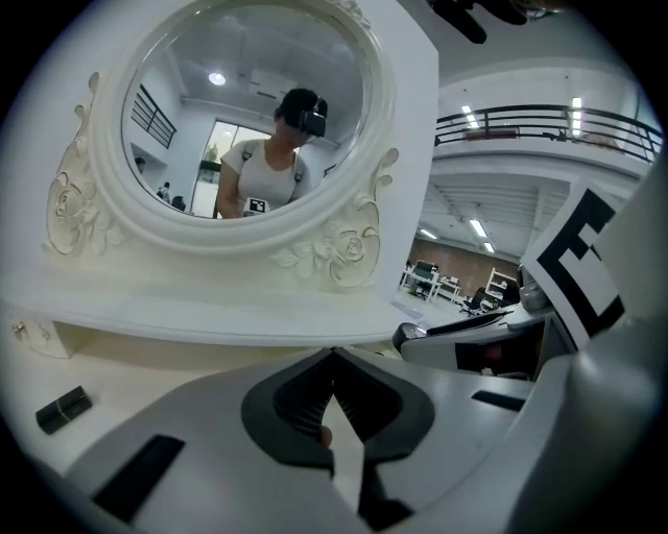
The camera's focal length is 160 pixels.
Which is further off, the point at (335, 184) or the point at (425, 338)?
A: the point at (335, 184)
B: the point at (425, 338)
A: the point at (335, 184)
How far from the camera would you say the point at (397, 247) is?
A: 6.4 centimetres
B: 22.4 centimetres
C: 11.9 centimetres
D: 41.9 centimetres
D: 41.9 centimetres
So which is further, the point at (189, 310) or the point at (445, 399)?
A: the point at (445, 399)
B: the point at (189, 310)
B: the point at (189, 310)
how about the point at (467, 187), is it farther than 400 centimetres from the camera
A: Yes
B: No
B: No
